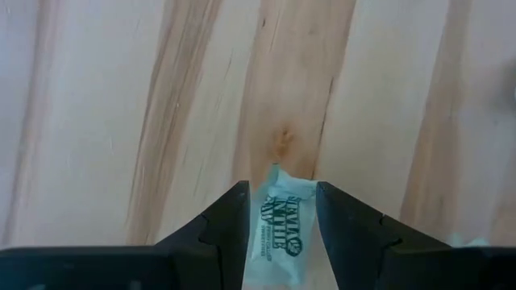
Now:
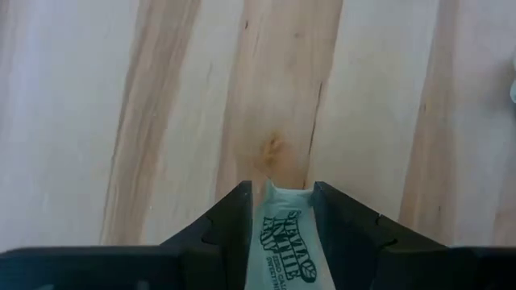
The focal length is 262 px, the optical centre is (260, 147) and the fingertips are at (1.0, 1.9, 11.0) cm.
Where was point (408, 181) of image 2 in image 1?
[412, 174]
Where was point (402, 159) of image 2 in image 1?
[407, 153]
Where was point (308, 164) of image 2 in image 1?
[317, 155]
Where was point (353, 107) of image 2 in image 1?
[362, 103]
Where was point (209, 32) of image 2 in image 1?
[228, 29]
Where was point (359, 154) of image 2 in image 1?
[366, 148]
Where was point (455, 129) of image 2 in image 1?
[459, 127]
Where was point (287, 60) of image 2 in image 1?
[300, 57]
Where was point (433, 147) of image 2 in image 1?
[437, 144]
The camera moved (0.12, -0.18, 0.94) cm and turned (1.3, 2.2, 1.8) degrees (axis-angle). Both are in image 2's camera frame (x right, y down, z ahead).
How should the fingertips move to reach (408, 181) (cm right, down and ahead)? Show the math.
In image 1: (412, 174)
Lens distortion: small
Corrected for the turn = (412, 174) rotated by (-1.3, -2.2, -1.8) degrees = (400, 175)
Shift in x = 400 - 408 = -8 px, too small to triangulate
Estimated depth ≈ 11.8 cm
Right of the camera = (x - centre x) · depth / focal length = (408 - 260) · 11.8 / 262 = 6.7 cm
Down from the camera = (y - centre y) · depth / focal length = (181 - 147) · 11.8 / 262 = 1.5 cm
From the fingertips = (right, down, depth) - fingertips = (6.7, 1.5, 11.8) - (1.0, 1.9, 11.0) = (5.7, -0.4, 0.8) cm
Is that point where the fingertips would close? no
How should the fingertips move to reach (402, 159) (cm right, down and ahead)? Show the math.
In image 1: (407, 153)
Lens distortion: small
Corrected for the turn = (407, 153) rotated by (-1.3, -2.2, -1.8) degrees = (394, 154)
Shift in x = 394 - 402 = -8 px, too small to triangulate
Estimated depth ≈ 11.8 cm
Right of the camera = (x - centre x) · depth / focal length = (402 - 260) · 11.8 / 262 = 6.4 cm
Down from the camera = (y - centre y) · depth / focal length = (159 - 147) · 11.8 / 262 = 0.5 cm
From the fingertips = (right, down, depth) - fingertips = (6.4, 0.5, 11.8) - (1.0, 1.9, 11.0) = (5.4, -1.4, 0.8) cm
Is that point where the fingertips would close? no
